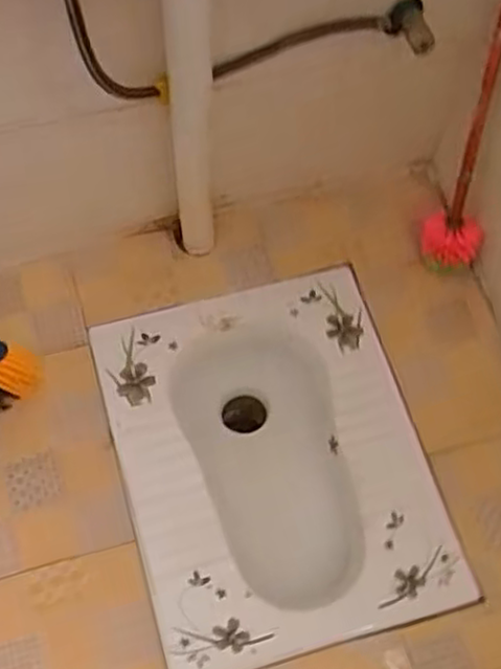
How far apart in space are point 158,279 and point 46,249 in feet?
0.576

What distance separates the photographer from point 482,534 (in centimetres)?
95.5

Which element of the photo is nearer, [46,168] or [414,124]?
[46,168]

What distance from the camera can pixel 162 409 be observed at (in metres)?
1.020

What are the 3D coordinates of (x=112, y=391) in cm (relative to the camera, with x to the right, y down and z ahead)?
(-19.0, 7.8, 102.7)

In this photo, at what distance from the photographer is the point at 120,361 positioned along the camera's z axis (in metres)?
1.044

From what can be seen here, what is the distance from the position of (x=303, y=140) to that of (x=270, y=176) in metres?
0.077

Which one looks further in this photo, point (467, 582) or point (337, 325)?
point (337, 325)

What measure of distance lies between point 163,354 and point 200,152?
0.280m

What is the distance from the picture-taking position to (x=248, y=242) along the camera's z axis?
110.5 cm

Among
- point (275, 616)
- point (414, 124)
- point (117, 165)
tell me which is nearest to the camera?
point (275, 616)

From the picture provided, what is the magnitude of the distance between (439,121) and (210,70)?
408 millimetres

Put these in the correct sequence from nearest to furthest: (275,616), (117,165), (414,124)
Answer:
(275,616), (117,165), (414,124)

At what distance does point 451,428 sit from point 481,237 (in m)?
0.271

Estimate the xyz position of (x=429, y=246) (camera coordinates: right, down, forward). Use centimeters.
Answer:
(26.2, -12.8, 110.7)

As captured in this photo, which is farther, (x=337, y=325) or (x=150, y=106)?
(x=337, y=325)

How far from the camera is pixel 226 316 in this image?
1.094 meters

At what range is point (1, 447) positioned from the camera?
3.205 feet

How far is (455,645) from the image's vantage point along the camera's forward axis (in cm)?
90.1

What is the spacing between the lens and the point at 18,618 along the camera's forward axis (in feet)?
2.935

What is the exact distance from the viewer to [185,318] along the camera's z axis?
1.080 meters

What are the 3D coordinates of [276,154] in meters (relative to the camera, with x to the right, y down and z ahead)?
(0.037, -0.255, 1.085)

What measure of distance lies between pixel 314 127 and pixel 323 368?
1.101 feet
